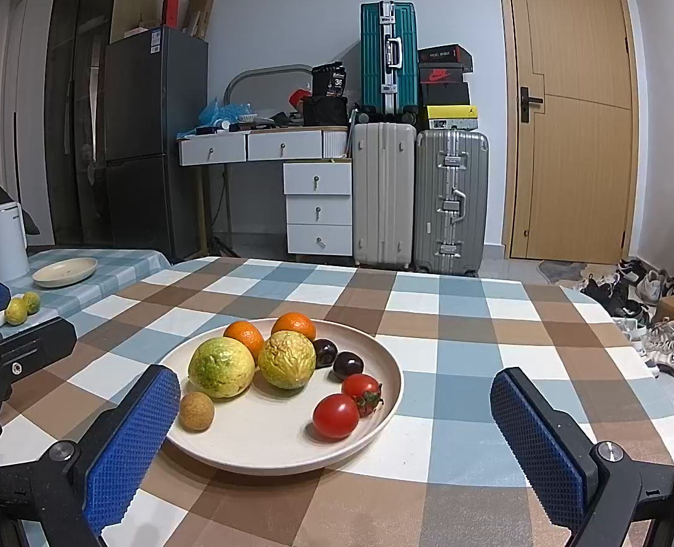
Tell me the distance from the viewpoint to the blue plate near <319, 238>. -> Not in the image.
Does this frame include the cream plate? -> Yes.
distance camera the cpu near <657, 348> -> No cpu in view.
